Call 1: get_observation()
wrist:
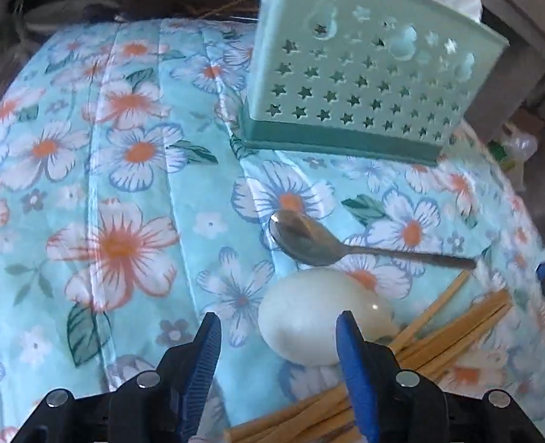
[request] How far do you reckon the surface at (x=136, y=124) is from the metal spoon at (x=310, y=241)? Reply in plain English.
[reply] Best guess: 15.3 cm.
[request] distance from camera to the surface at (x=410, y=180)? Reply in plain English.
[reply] Close to 22.5 cm.
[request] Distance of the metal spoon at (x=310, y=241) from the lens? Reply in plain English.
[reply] I'd estimate 17.9 cm.
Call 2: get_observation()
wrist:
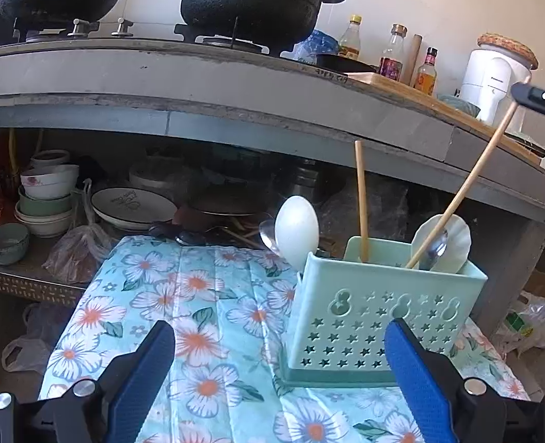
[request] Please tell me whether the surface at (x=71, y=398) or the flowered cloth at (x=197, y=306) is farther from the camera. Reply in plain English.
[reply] That's the flowered cloth at (x=197, y=306).
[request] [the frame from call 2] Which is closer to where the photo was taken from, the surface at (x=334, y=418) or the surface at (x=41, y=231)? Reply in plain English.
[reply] Closer: the surface at (x=334, y=418)
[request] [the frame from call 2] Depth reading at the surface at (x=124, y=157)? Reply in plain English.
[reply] 88.8 cm, roughly.
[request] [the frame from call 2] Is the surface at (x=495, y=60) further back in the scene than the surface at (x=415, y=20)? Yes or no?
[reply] no
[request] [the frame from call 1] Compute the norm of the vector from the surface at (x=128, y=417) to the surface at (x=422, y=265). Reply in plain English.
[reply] I get 18.1 cm.
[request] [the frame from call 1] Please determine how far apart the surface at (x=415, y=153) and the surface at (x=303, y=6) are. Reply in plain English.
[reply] My estimate is 15.9 cm.
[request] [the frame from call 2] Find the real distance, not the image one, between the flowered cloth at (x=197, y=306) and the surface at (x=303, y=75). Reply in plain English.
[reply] It's about 29.5 cm.
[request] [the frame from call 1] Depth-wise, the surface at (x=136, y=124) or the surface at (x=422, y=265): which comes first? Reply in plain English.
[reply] The surface at (x=422, y=265) sits closer.
